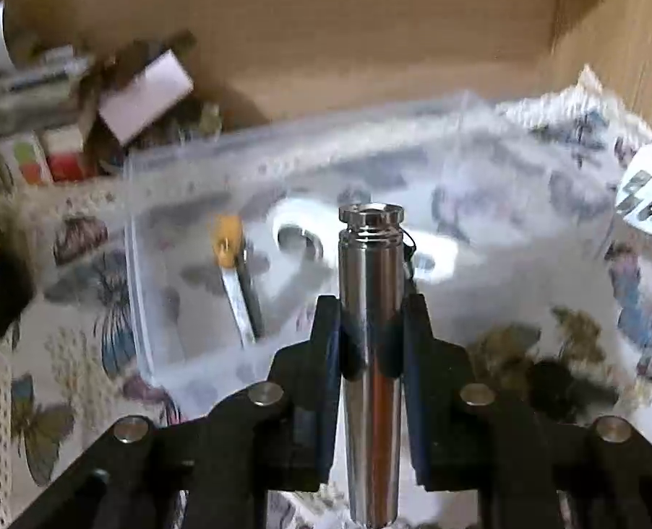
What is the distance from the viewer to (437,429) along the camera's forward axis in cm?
7.4

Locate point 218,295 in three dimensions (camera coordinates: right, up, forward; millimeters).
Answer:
(-66, -20, 270)

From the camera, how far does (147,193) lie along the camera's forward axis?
0.274 m

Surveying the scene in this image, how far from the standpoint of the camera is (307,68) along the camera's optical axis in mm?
393

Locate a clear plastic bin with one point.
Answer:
(200, 179)

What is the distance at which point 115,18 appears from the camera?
0.299 metres

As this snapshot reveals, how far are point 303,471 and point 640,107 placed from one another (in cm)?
47.8

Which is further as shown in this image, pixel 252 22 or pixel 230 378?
pixel 252 22

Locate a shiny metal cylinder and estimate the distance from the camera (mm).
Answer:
(371, 309), 110 mm

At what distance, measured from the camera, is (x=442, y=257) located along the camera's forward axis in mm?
252

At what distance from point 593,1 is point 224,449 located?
529 mm

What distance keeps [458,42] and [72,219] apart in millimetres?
411

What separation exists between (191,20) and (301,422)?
35.6 cm

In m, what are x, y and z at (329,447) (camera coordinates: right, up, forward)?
(0.000, -0.034, 0.077)

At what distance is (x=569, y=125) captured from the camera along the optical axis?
40.7 cm

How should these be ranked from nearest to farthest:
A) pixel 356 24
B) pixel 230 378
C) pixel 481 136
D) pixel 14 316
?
pixel 230 378 → pixel 14 316 → pixel 481 136 → pixel 356 24

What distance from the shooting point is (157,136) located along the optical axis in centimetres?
30.8

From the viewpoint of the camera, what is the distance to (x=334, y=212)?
0.263m

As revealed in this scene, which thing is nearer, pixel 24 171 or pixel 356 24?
pixel 24 171
